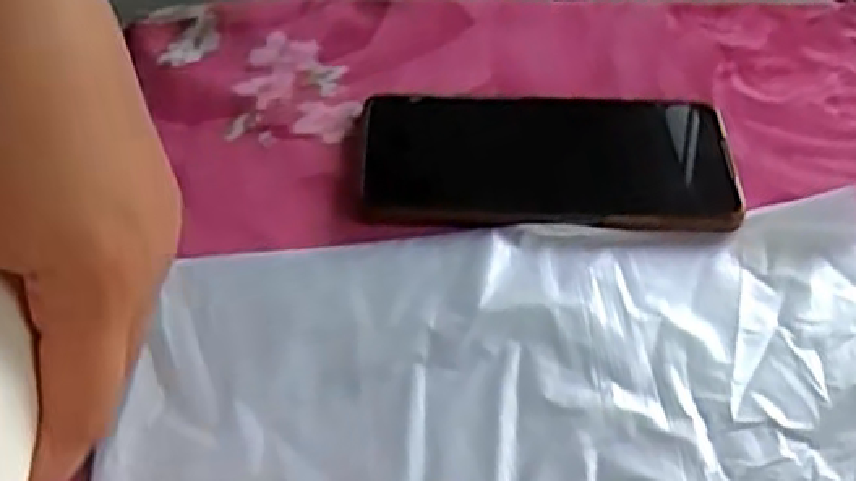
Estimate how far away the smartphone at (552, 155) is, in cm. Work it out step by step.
Edges: (360, 158), (735, 165)
True size across the line of sight ≈ 16.5 cm
Size in pixels = √((735 - 360)² + (165 - 158)²) = 375 px
Focal length ≈ 1030 px
Distance = focal length · true size / size in pixels = 1030 · 16.5 / 375 = 45.3 cm
